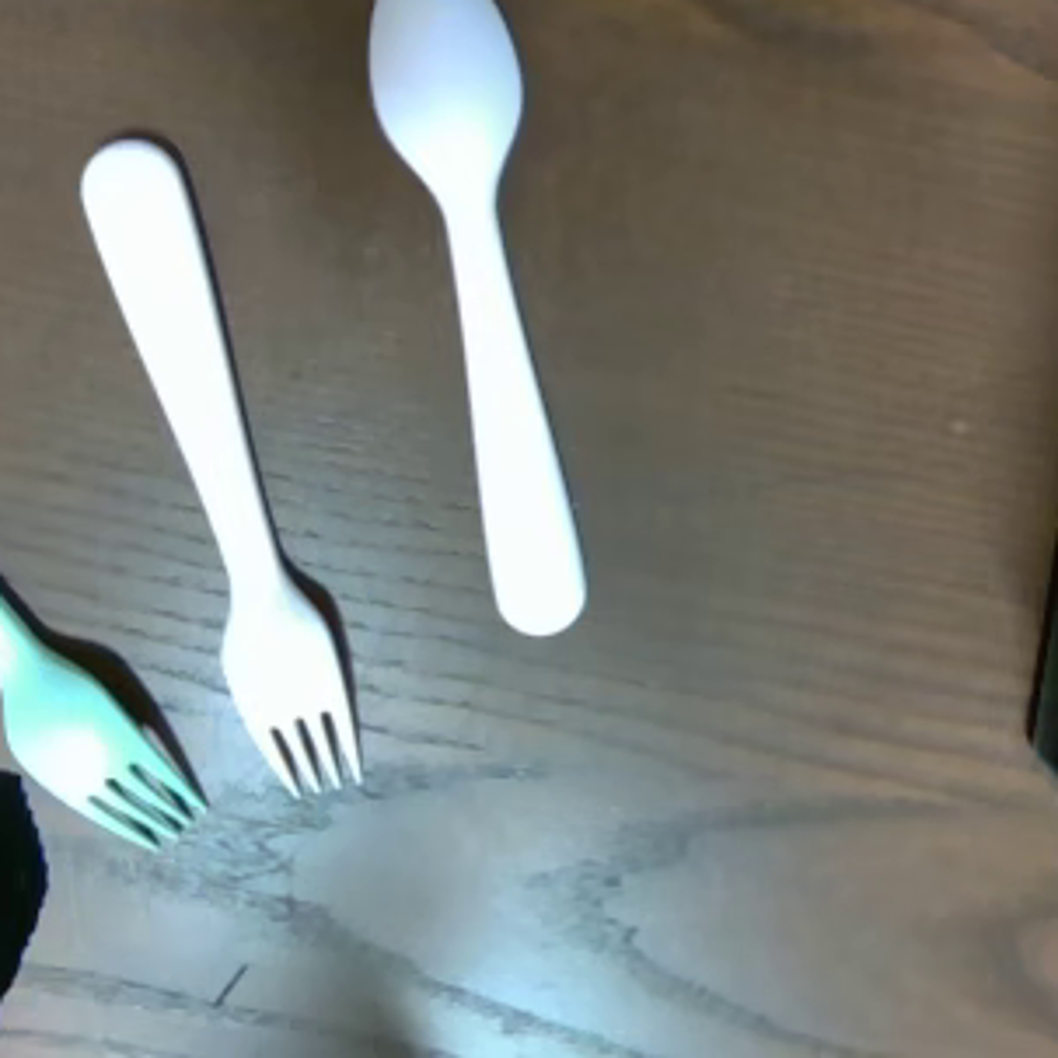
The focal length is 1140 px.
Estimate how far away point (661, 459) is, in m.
0.280
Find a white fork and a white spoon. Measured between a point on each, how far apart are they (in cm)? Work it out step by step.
White fork: pixel (281, 654), depth ≈ 27.0 cm
White spoon: pixel (445, 61), depth ≈ 25.6 cm
Difference in the image plane ≈ 14.3 cm
Depth difference = 27.0 − 25.6 = 1.4 cm
Total distance = √(difference in the image plane² + depth difference²) = √(14.3² + 1.4²) = 14.4 cm
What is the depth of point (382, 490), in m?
0.273
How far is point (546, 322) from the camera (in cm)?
27.2
